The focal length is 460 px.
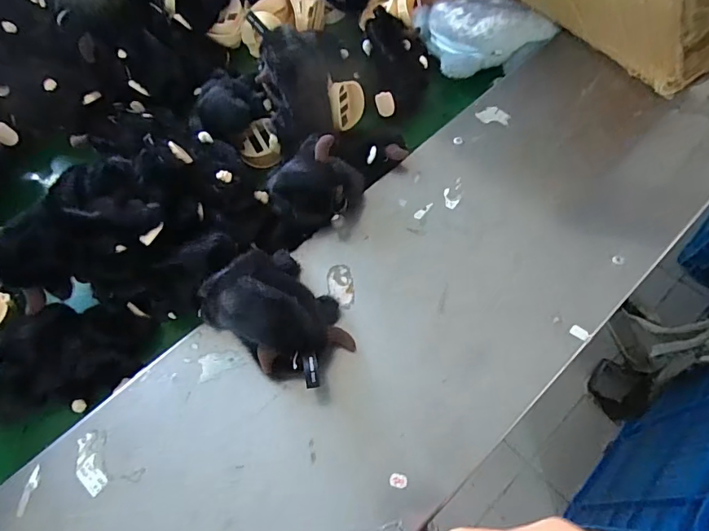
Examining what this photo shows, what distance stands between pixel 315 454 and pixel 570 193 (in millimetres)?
334

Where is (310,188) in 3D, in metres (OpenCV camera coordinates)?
(-0.041, -0.071, 0.424)

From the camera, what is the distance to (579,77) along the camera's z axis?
1.665 feet

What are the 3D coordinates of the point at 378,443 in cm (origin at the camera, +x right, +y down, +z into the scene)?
(1.8, 13.5, 35.0)

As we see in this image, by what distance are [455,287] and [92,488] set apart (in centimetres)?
32.8

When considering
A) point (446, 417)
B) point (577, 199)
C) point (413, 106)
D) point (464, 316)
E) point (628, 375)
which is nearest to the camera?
point (446, 417)

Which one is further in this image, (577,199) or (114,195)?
(577,199)

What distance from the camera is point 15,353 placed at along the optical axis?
39.0 cm

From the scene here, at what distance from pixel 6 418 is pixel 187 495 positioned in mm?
184

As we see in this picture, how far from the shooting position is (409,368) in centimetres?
37.6

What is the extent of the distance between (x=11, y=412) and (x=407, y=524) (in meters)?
0.341

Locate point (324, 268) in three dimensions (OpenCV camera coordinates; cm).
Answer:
(-2.7, 0.3, 42.0)

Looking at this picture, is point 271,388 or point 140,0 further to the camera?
point 140,0

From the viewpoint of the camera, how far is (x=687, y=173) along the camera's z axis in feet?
1.434

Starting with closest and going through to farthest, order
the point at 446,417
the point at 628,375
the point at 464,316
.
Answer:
the point at 446,417 → the point at 464,316 → the point at 628,375

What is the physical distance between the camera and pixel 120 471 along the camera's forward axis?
1.155 feet

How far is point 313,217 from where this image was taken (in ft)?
1.406

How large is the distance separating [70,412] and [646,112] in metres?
0.628

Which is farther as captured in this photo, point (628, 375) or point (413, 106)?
point (628, 375)

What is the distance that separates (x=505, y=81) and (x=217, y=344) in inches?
16.22

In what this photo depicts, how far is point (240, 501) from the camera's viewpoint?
1.112ft

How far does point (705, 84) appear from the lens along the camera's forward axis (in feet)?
1.591

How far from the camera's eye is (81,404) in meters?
0.403
